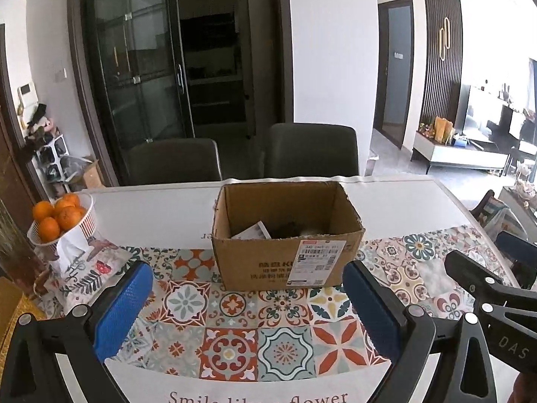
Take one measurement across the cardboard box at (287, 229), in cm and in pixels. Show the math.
True span ≈ 20.3 cm
Edge pixels: (286, 182), (290, 287)
Apparent span = √((290 − 286)² + (287 − 182)²) = 105 px
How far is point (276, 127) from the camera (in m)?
0.88
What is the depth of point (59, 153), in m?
1.45
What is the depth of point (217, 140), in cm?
300.4
